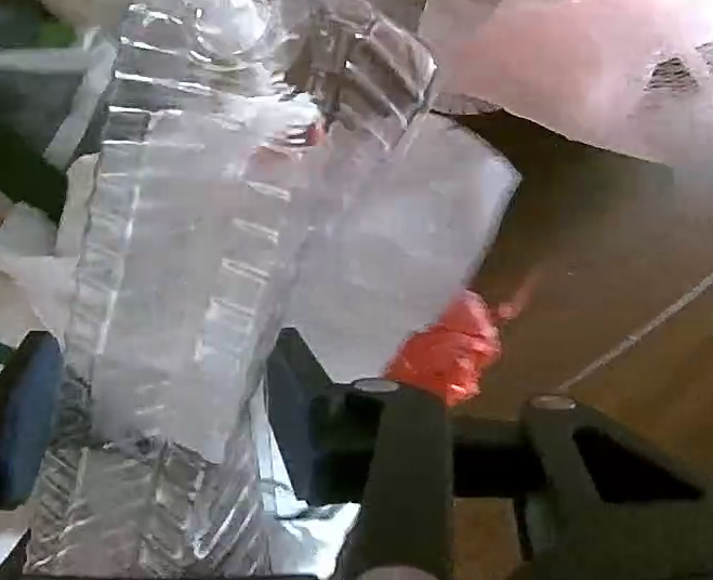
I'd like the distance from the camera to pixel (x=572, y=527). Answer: 2.9 inches
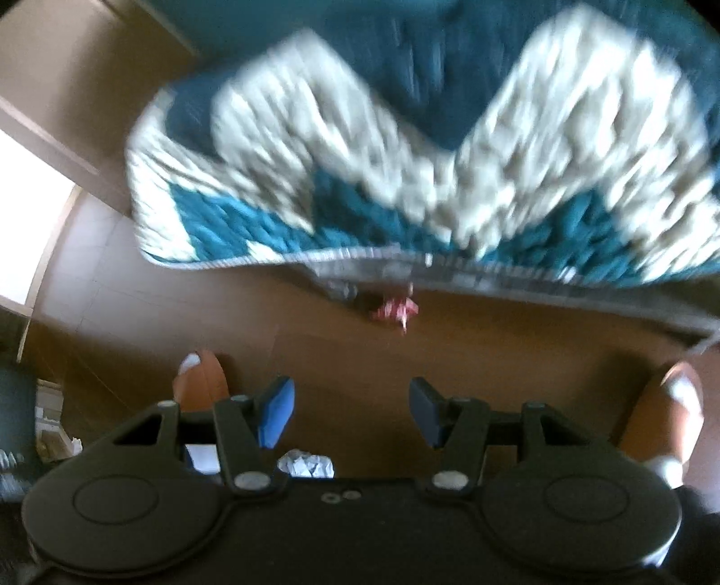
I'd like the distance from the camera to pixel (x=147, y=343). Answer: 27.2 inches
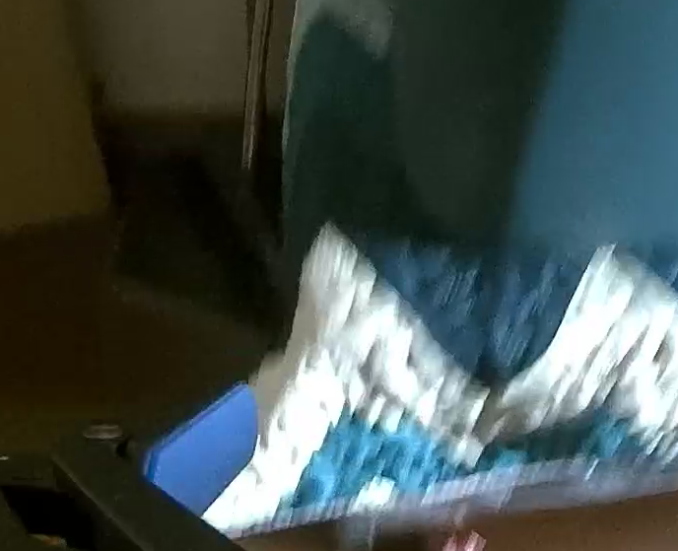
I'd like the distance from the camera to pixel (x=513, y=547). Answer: 25.9 inches
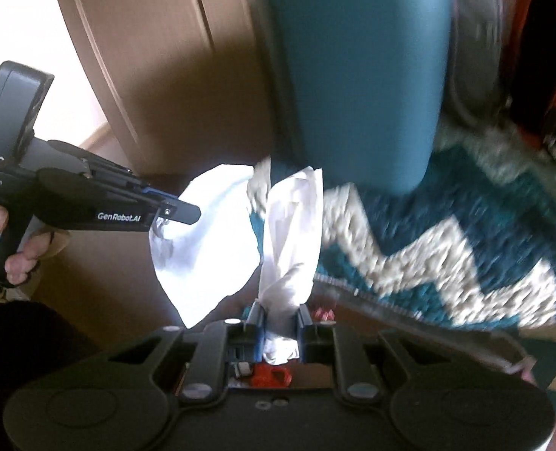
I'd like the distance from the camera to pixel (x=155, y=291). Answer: 32.7 inches
